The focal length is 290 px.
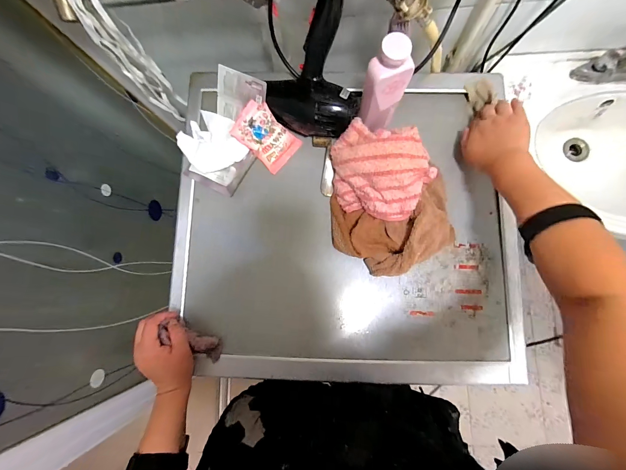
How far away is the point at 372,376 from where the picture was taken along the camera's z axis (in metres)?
0.453

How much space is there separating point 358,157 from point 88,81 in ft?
1.946

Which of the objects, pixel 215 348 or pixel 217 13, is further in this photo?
pixel 217 13

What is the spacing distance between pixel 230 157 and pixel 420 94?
37.7 cm

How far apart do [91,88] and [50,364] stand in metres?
0.545

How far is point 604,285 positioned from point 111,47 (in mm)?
674

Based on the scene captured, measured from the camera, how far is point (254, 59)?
0.687m

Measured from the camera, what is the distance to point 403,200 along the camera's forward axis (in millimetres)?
442

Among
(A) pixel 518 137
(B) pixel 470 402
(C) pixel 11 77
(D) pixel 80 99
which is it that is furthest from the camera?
(B) pixel 470 402

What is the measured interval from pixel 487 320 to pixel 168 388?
1.664ft

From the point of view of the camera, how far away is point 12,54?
454 millimetres

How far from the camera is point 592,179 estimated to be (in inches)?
29.40

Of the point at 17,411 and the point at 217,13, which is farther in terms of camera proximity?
the point at 217,13

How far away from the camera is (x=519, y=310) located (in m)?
0.465

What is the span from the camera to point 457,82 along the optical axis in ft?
1.752

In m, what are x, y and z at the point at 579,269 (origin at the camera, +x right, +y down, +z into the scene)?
(0.271, 0.035, 0.290)

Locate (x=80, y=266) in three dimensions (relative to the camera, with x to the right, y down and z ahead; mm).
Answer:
(-472, 64, 577)

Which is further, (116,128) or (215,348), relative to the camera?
(116,128)

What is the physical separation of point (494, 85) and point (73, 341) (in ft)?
3.032

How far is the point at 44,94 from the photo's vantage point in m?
0.511

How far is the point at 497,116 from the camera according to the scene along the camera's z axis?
0.456m

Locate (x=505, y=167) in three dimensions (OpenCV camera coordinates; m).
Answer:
(0.269, -0.093, 0.397)

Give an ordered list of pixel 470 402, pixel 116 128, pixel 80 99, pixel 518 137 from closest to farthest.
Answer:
pixel 518 137, pixel 80 99, pixel 116 128, pixel 470 402
